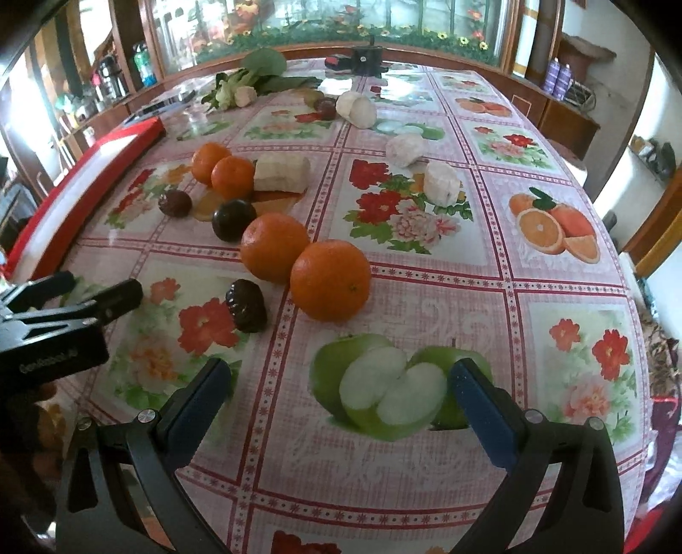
**Is the dark wrinkled date small enough across to fit a 3 centimeters opening?**
yes

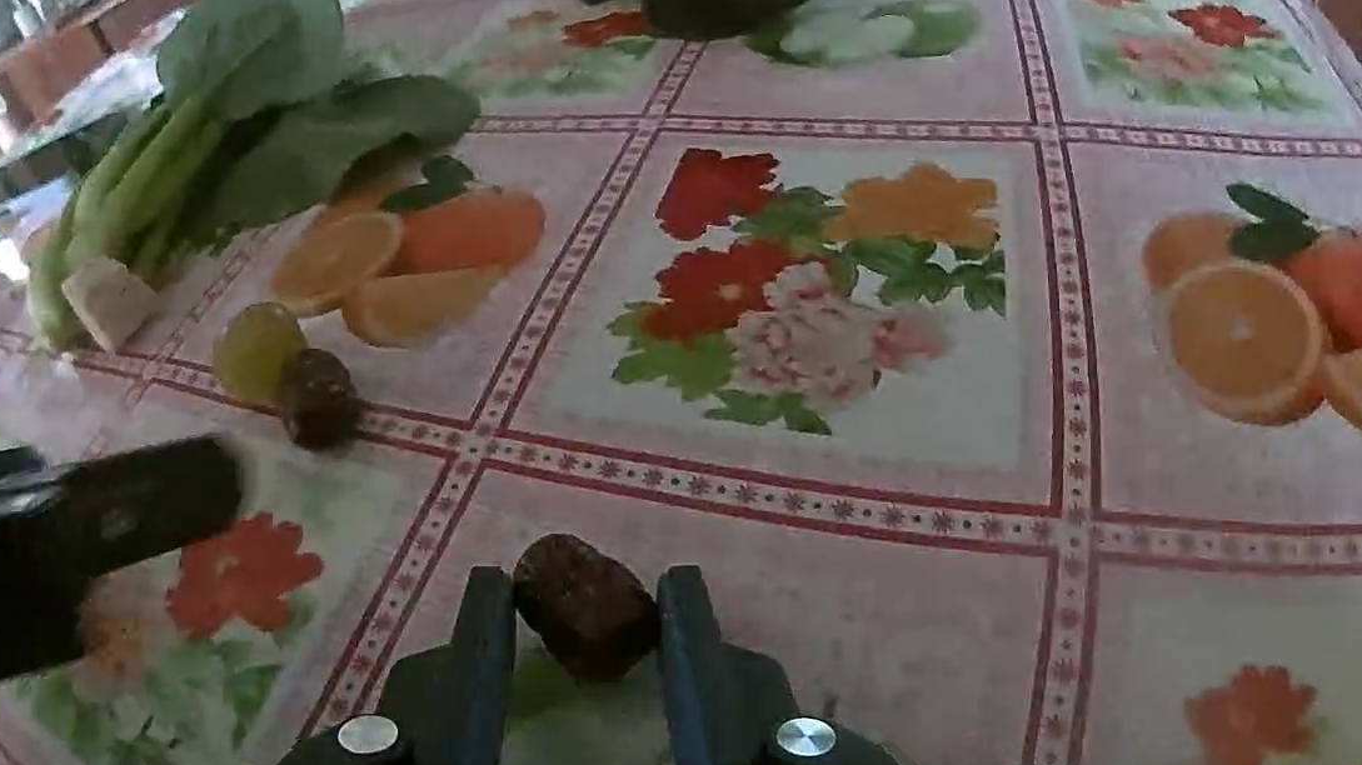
**Is the brown date-like fruit small enough across to fit a 0.76 centimeters opening?**
no

